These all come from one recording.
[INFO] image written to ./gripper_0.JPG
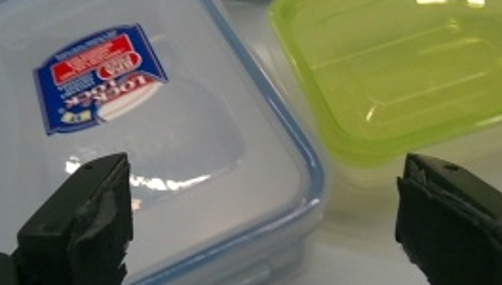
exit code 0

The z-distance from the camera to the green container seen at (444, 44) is 24.3 centimetres.
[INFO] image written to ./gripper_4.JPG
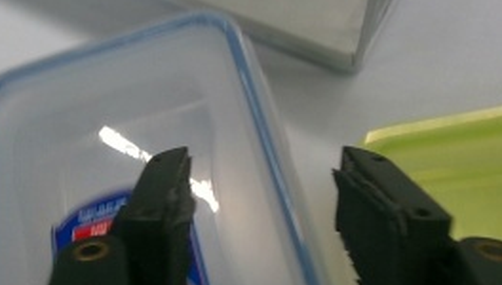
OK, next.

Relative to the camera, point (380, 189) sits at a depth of 8.3 centimetres.
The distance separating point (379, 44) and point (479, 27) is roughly 5.6 centimetres.
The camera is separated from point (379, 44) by 24.3 centimetres.
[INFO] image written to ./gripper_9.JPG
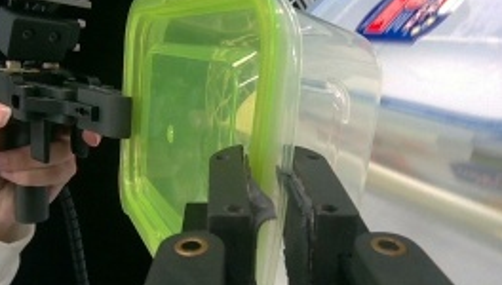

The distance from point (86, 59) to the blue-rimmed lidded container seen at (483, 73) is 108.5 centimetres.
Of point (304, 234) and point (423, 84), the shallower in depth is point (304, 234).
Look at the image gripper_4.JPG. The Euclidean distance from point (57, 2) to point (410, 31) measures 23.3 centimetres.
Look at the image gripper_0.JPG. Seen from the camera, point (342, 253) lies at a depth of 19.0 centimetres.
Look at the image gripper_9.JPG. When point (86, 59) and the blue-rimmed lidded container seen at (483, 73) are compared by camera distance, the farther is point (86, 59).
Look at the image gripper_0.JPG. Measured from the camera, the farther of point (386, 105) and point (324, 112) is point (386, 105).
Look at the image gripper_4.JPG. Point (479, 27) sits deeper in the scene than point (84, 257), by 17.5 centimetres.
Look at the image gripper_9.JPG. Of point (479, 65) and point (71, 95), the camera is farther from point (71, 95).
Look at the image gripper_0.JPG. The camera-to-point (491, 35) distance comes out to 24.2 centimetres.
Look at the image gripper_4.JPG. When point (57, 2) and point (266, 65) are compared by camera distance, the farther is point (57, 2).
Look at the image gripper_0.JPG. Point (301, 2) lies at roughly 21.5 centimetres from the camera.
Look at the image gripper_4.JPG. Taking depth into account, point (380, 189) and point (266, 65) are 17.3 centimetres apart.
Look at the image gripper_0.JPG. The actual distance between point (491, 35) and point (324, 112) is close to 13.6 centimetres.
